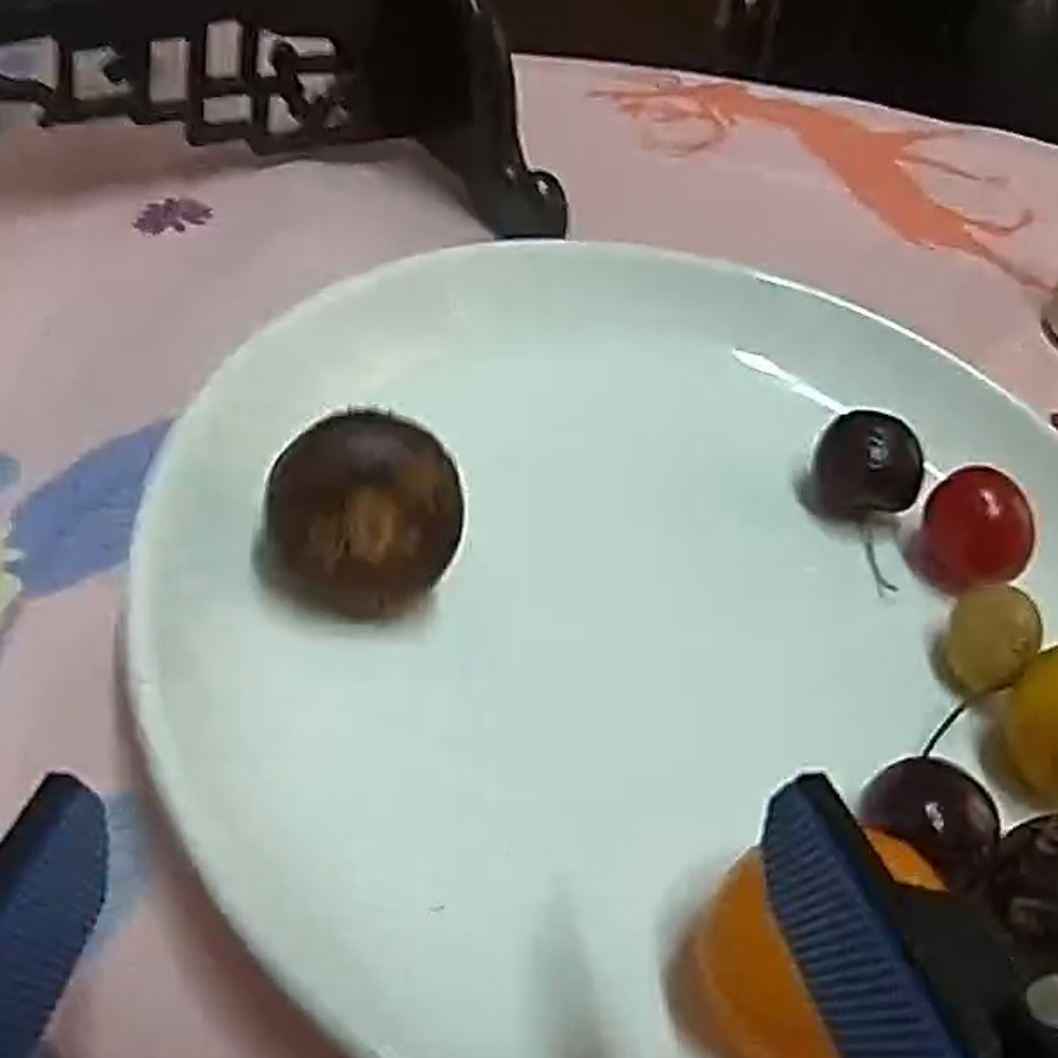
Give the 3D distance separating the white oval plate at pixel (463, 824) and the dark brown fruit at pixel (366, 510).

2.5 inches.

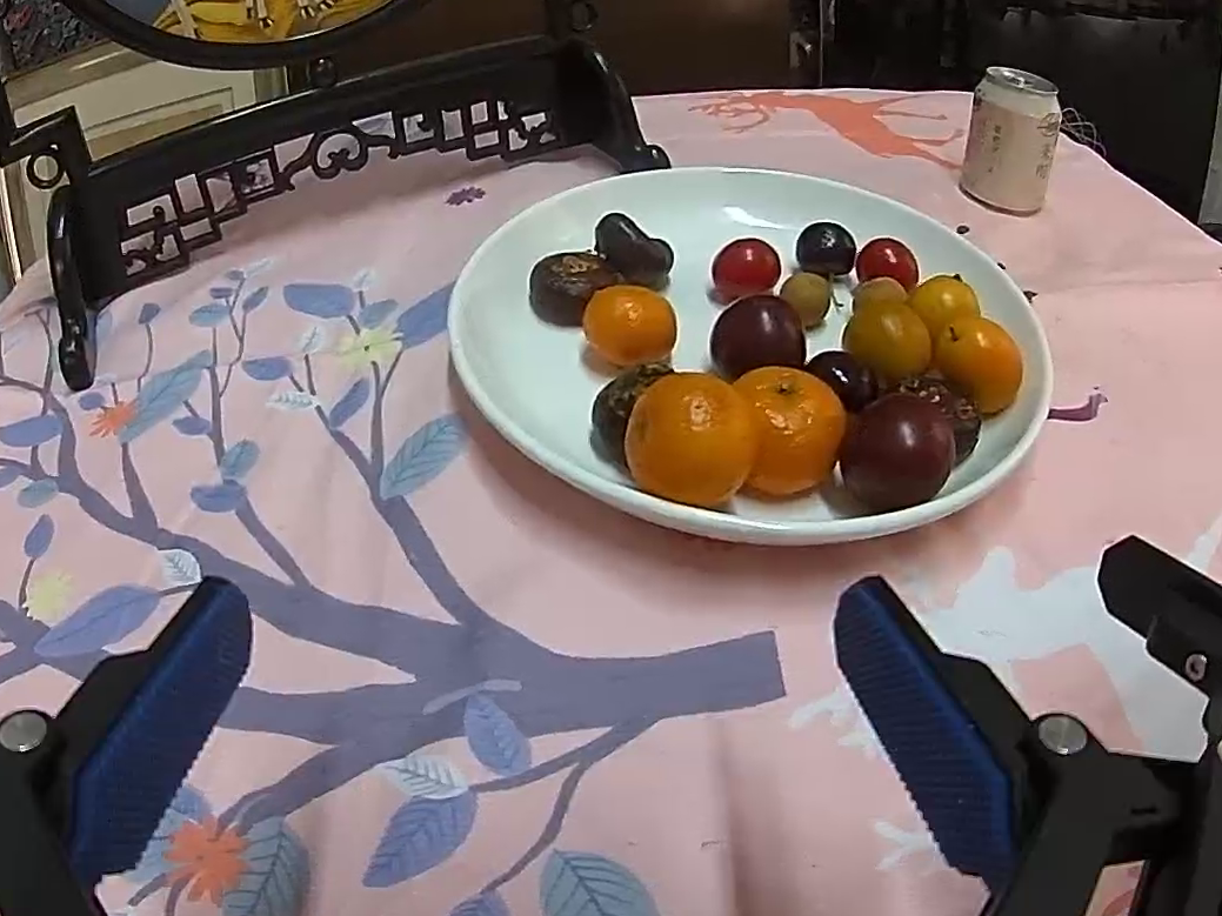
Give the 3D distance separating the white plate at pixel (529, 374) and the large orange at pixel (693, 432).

4.2 inches.

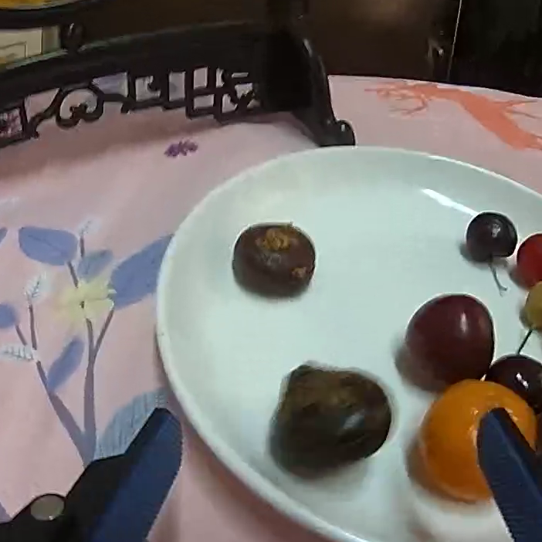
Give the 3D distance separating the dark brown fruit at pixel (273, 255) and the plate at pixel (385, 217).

3.7 inches.

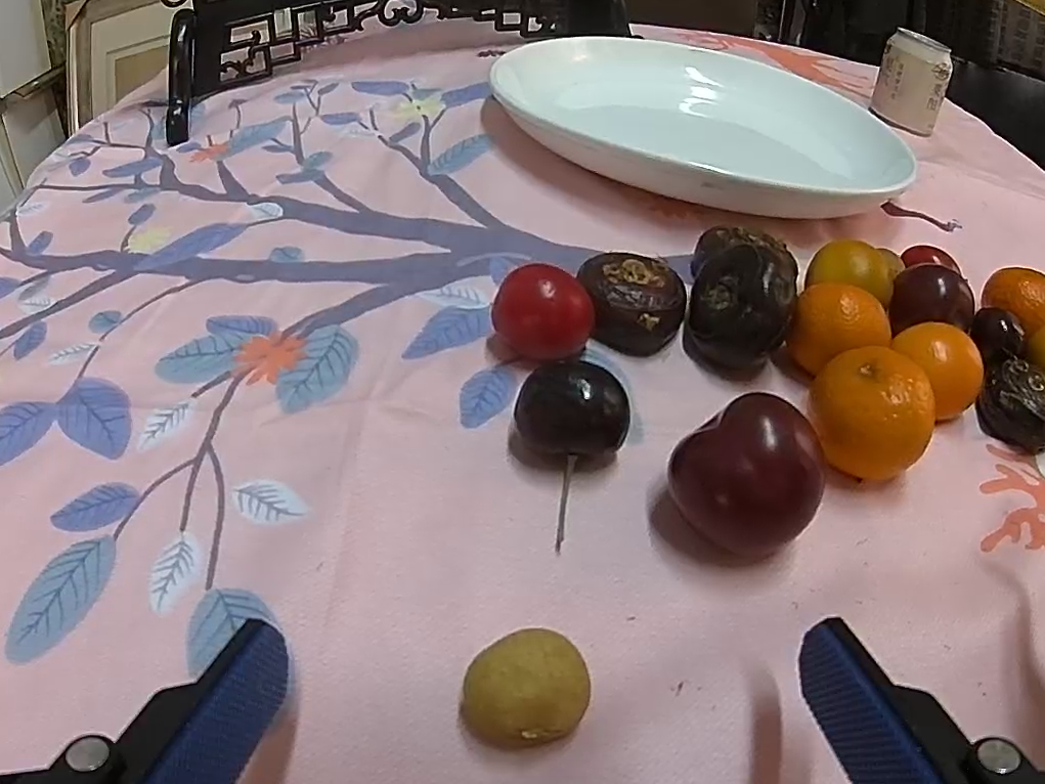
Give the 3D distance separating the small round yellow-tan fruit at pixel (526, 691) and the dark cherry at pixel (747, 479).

2.7 inches.

